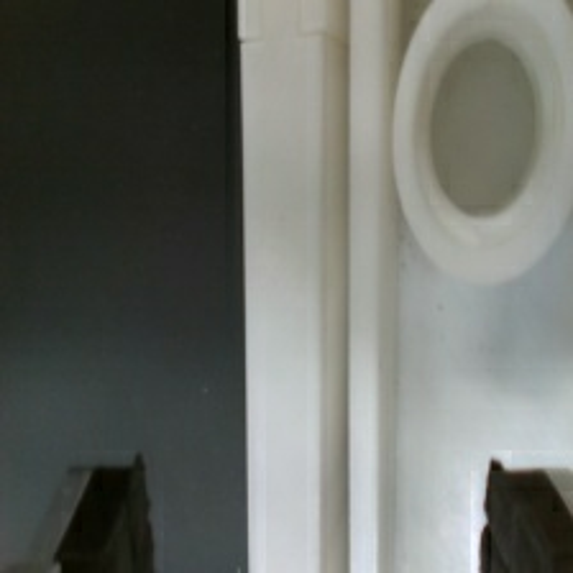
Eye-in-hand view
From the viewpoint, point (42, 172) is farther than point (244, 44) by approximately 7.8 centimetres.
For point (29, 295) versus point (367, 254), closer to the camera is point (367, 254).
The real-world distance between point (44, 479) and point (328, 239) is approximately 17.3 centimetres.
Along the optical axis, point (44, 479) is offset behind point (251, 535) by 8.6 centimetres.
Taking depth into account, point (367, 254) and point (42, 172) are 14.8 centimetres apart.
